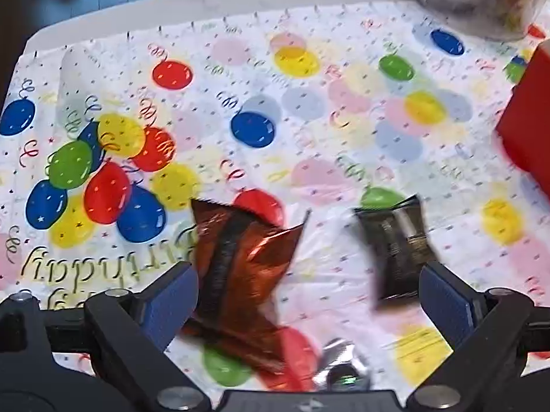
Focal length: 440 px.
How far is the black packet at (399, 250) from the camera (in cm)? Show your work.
Physical size ≈ 6.7 cm
Opposite edges: (387, 206), (412, 298)
Size in the image = √((412 − 387)² + (298 − 206)²) = 95 px
Depth = focal length × physical size / size in the image = 440 × 6.7 / 95 = 31.0 cm
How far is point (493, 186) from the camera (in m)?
0.37
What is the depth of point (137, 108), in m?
0.39
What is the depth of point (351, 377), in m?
0.26
